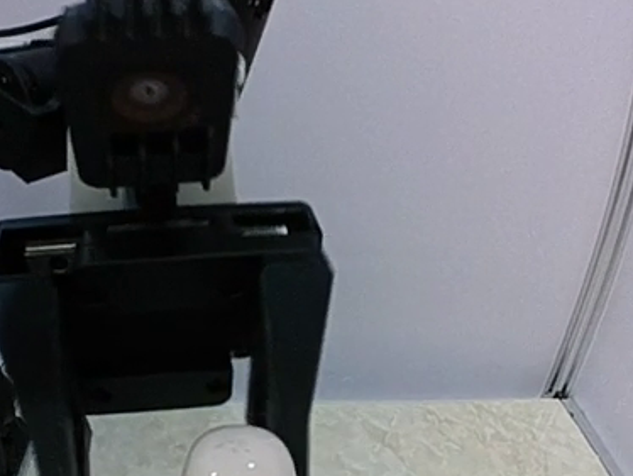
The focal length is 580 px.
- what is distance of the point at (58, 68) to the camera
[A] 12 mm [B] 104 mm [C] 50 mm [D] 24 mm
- B
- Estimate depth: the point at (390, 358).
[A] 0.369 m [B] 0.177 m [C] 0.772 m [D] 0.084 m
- C
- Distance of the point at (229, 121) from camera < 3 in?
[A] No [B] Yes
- A
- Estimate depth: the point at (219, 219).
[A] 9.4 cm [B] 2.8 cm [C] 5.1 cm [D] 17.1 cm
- D
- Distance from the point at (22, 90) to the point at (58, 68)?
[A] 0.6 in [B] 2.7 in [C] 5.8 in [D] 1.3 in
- C
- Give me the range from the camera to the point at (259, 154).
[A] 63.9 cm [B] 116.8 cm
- A
